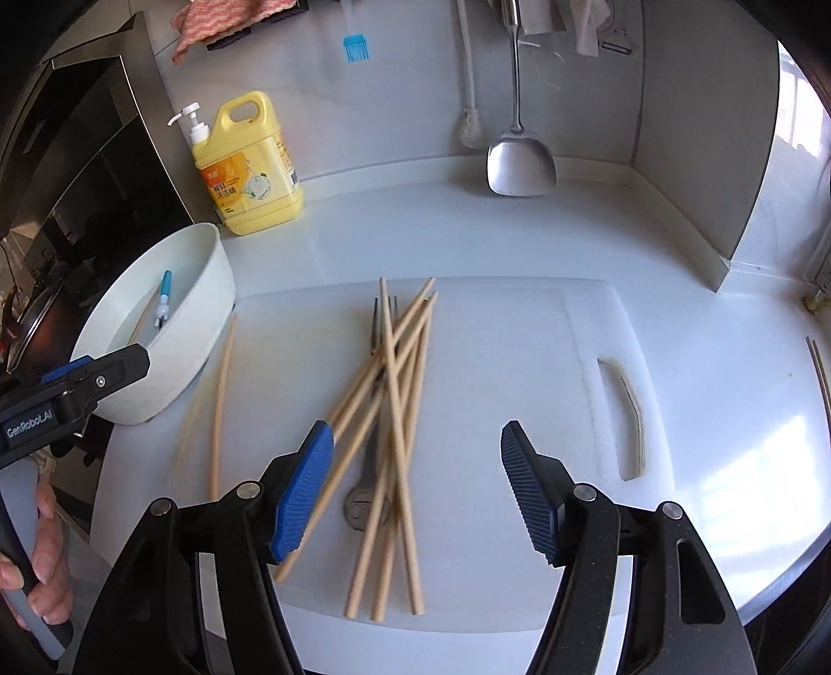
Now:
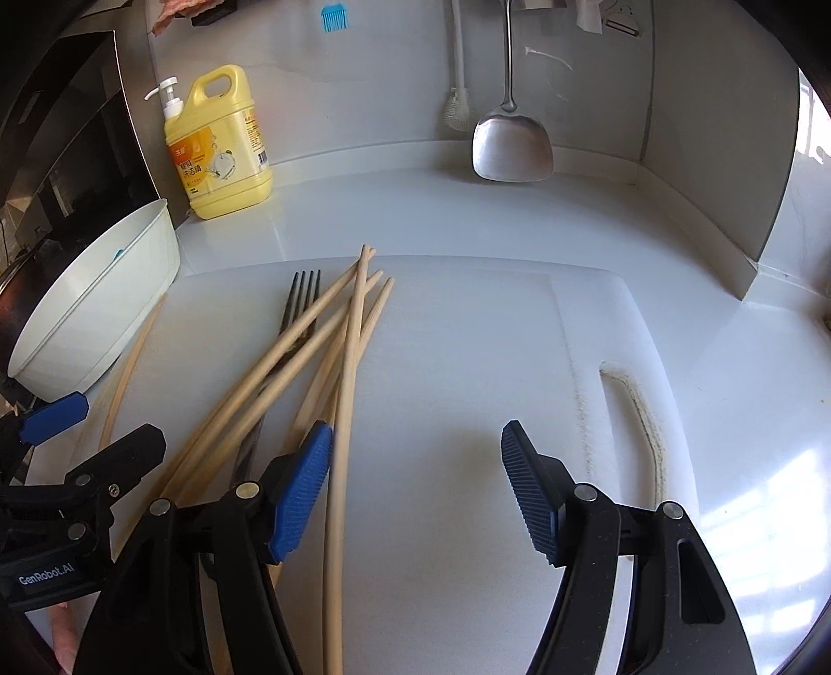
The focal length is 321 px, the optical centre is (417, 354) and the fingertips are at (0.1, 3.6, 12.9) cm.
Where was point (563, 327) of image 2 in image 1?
[572, 331]
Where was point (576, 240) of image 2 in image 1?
[578, 251]
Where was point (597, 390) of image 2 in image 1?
[599, 387]
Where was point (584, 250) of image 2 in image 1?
[585, 261]
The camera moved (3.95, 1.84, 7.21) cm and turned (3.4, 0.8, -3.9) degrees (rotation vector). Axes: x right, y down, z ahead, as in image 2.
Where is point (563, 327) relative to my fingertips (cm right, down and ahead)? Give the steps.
Match in image 1: (572, 331)
Lens distortion: small
Without the rotation = (572, 331) rotated by (-3.4, -0.8, 3.9) degrees = (567, 361)
Parallax in y = 361 - 327 = 34 px
Pixels from centre = 361 - 354 = 7 px
Depth = (focal length · move down - pixels from centre · move ahead) / parallax = (321 · 1.84 - 7 · 7.21) / 34 = (590.64 - 50.47) / 34 = 540.17 / 34 = 15.9 cm
Right of the camera ≈ 7.8 cm
Down from the camera ≈ -1.5 cm
From the fingertips = (right, down, depth) - fingertips = (7.8, -1.5, 15.9) - (0.1, 3.6, 12.9) = (7.7, -5.1, 3.0) cm
If I closed now, would that point be between the fingertips? no
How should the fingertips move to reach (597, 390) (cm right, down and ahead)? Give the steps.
Match in image 1: (599, 387)
Lens distortion: too large to triangulate
Depth by eye ≈ 13.5 cm
Right of the camera ≈ 8.6 cm
Down from the camera ≈ 1.7 cm
From the fingertips = (right, down, depth) - fingertips = (8.6, 1.7, 13.5) - (0.1, 3.6, 12.9) = (8.5, -1.9, 0.6) cm
If I closed now, would that point be between the fingertips? no
